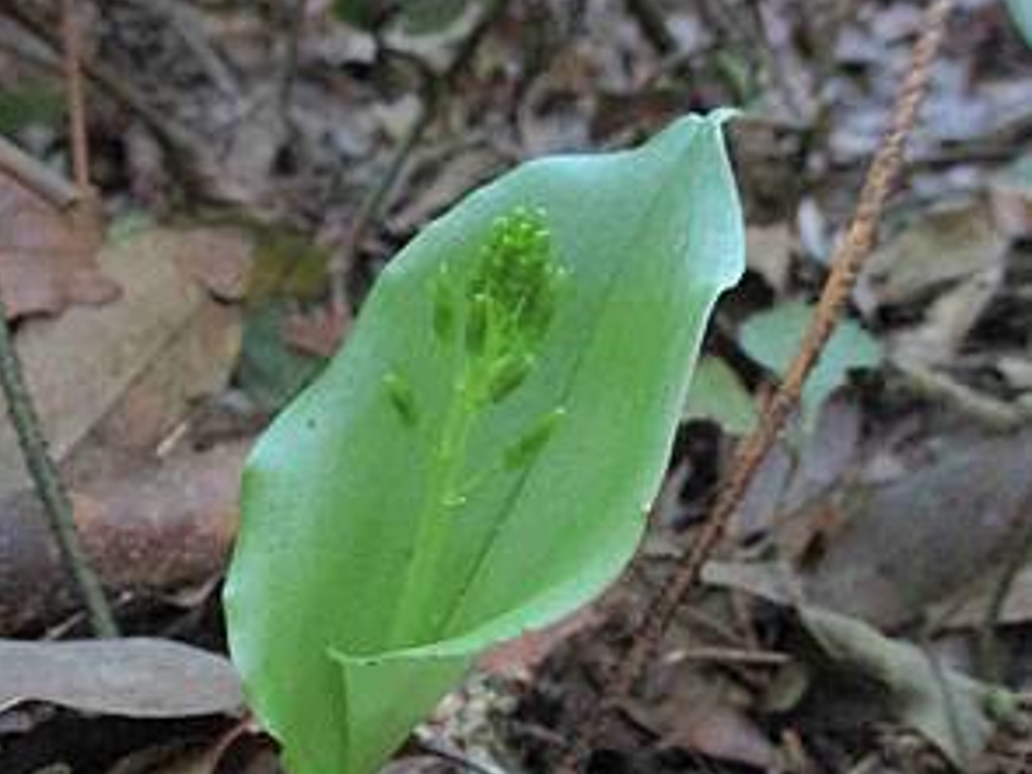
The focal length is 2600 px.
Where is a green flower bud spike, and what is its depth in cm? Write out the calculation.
Position in the image: (477, 387)
Opposite edges: (407, 646), (529, 211)
Span in the image = √((529 − 407)² + (646 − 211)²) = 452 px
Actual span ≈ 6.0 cm
Depth = focal length × actual span ÷ span in the image = 2600 × 6.0 ÷ 452 = 34.5 cm
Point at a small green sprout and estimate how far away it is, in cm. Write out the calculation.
Position in the image: (474, 450)
Opposite edges: (285, 765), (718, 113)
Span in the image = √((718 − 285)² + (765 − 113)²) = 783 px
Actual span ≈ 11.0 cm
Depth = focal length × actual span ÷ span in the image = 2600 × 11.0 ÷ 783 = 36.5 cm
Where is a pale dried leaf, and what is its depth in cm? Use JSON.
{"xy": [113, 369], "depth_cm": 48.9}
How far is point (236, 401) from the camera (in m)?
0.508
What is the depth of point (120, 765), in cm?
39.0
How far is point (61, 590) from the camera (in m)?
0.420
